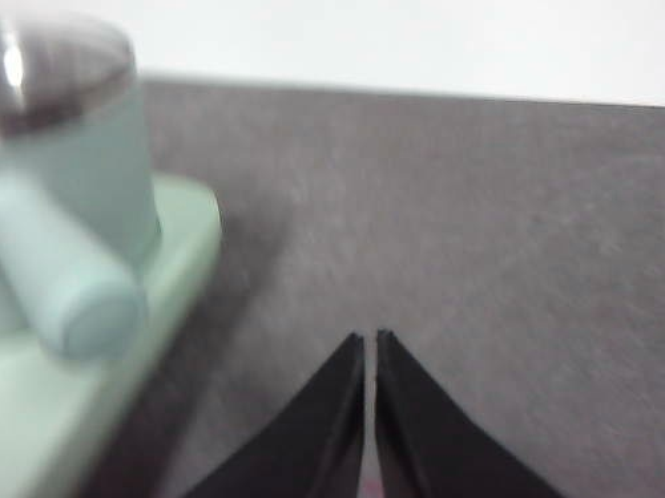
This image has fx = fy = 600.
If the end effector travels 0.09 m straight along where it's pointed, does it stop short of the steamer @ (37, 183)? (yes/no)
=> Yes.
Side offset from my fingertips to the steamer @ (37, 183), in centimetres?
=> Left by 12.5 cm.
